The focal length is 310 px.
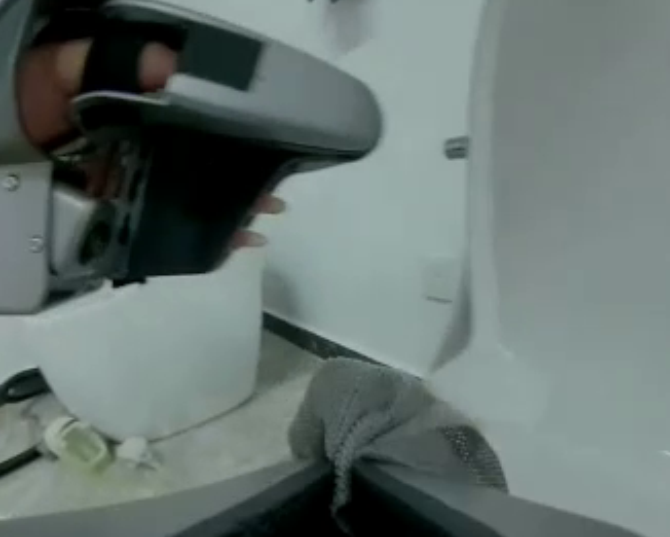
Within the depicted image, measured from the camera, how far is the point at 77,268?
0.097m

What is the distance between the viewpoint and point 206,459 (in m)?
0.651

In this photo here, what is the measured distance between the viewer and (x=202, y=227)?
0.444ft

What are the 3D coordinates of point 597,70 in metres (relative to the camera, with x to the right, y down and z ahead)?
(0.135, -0.108, 0.122)

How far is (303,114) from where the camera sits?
10.1 centimetres

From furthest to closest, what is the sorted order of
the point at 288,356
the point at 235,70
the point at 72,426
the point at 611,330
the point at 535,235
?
1. the point at 288,356
2. the point at 72,426
3. the point at 535,235
4. the point at 611,330
5. the point at 235,70

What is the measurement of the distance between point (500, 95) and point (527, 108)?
0.75 inches

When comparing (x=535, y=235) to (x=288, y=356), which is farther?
(x=288, y=356)

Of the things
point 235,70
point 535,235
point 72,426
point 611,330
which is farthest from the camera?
point 72,426

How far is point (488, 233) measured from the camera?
0.585 ft

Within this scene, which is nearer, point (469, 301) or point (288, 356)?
point (469, 301)

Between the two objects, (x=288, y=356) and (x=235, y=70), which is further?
(x=288, y=356)

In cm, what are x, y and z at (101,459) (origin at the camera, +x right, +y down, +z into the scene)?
(-61.4, 47.9, 61.0)

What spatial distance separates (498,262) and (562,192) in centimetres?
5.4

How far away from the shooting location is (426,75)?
556 millimetres

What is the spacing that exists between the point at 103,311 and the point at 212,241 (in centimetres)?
65.1

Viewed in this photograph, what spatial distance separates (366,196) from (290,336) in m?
0.647

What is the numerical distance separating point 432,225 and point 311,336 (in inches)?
24.14

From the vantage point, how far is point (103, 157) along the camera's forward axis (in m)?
0.111

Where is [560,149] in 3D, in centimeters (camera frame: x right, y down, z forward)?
(12.0, -6.7, 14.3)

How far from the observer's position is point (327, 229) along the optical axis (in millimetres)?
880

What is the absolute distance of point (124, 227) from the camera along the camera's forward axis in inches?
4.77

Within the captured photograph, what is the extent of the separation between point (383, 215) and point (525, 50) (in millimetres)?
566
